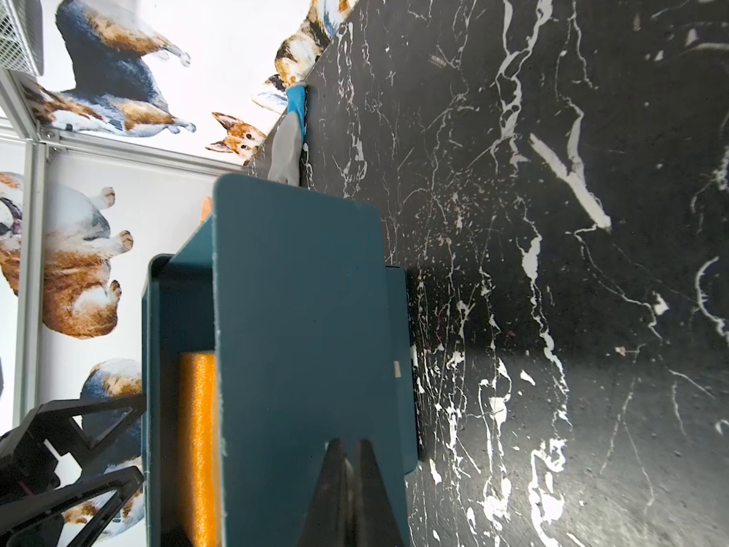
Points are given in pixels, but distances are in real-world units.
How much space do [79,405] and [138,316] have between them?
0.512 meters

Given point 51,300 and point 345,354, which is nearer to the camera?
point 345,354

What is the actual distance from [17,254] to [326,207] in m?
0.846

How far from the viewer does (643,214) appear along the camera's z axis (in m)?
0.181

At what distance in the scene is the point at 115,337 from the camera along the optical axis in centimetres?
67.3

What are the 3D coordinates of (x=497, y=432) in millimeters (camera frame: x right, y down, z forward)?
(102, 115, 245)

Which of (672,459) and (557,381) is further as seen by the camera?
(557,381)

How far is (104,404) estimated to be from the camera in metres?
0.273

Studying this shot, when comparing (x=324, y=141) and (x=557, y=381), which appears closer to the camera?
(x=557, y=381)

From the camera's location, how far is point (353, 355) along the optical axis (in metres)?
0.106

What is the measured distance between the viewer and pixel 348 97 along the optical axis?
1.395ft

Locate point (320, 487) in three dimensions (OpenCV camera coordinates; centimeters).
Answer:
(-1.0, 4.6, 7.2)

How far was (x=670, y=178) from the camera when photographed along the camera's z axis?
172mm

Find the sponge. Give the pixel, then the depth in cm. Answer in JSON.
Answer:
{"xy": [198, 444], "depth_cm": 17.3}

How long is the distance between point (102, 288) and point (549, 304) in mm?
836

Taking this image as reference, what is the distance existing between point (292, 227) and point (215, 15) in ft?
1.765

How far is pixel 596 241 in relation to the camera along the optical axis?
198 mm

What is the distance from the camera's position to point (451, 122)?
286 millimetres
